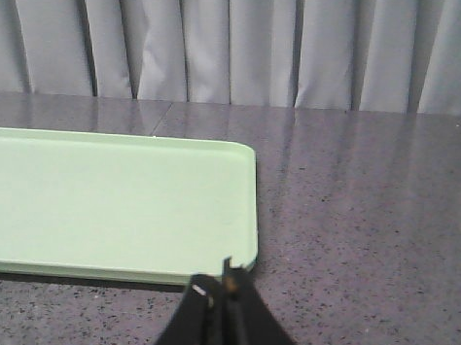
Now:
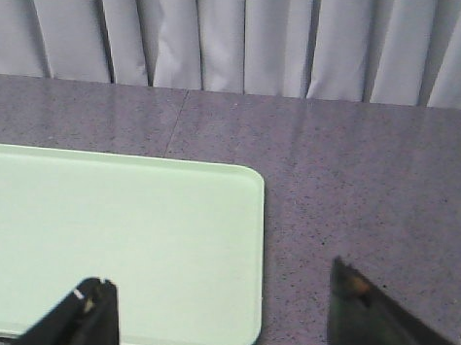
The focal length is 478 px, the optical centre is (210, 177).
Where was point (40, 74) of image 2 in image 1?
[21, 89]
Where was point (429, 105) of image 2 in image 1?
[419, 111]
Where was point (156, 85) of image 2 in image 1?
[140, 97]
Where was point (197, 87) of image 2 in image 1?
[183, 99]
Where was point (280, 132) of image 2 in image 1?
[269, 128]
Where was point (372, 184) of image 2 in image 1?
[369, 161]
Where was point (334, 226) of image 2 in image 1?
[333, 189]
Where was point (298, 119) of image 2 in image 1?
[287, 120]
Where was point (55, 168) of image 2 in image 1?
[27, 145]
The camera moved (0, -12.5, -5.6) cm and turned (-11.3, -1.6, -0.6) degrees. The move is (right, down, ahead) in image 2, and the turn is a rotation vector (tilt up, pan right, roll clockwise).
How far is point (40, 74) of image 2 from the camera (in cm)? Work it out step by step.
Match in image 1: (21, 89)
Lens distortion: small
With the camera's turn undone = (21, 89) rotated by (11.3, 1.6, 0.6) degrees = (27, -14)
Disparity in y = -14 − 74 = -88 px
Pixels from centre = -14 − 177 = -191 px
Depth = (focal length × move down − pixels from centre × move ahead) ÷ disparity = (478 × (-12.5) − (-191) × (-5.6)) ÷ (-88) = (-5975 − 1069.6) ÷ (-88) = -7044.6 ÷ (-88) = 80.1 cm
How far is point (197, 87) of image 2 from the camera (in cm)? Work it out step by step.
Match in image 1: (183, 99)
Lens distortion: small
With the camera's turn undone = (183, 99) rotated by (11.3, 1.6, 0.6) degrees = (197, -2)
Disparity in y = -2 − 87 = -89 px
Pixels from centre = -2 − 177 = -179 px
Depth = (focal length × move down − pixels from centre × move ahead) ÷ disparity = (478 × (-12.5) − (-179) × (-5.6)) ÷ (-89) = (-5975 − 1002.4) ÷ (-89) = -6977.4 ÷ (-89) = 78.4 cm
